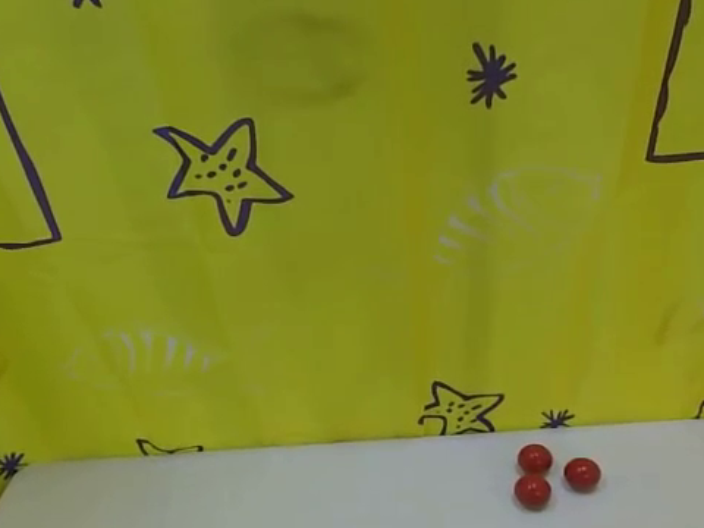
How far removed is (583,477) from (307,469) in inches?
11.17

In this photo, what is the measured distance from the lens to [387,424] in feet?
2.410

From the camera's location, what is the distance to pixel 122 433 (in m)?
0.747

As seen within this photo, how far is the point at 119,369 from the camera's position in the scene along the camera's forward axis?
2.231 feet

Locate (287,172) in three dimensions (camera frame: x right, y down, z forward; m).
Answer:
(-0.050, -0.077, 0.546)

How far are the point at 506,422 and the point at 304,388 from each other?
0.226 metres

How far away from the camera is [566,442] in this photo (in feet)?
2.340

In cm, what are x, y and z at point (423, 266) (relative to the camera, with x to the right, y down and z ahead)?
(6.3, 0.3, 61.4)

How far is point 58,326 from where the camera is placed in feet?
2.119

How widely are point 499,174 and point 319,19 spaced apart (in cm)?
19.1

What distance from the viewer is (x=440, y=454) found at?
72.0cm

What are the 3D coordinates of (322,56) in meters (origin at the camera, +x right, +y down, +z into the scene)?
(-0.021, -0.156, 0.498)

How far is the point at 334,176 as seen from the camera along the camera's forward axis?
553 mm

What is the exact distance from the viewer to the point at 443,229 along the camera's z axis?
1.946ft

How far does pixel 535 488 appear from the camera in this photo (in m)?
0.634
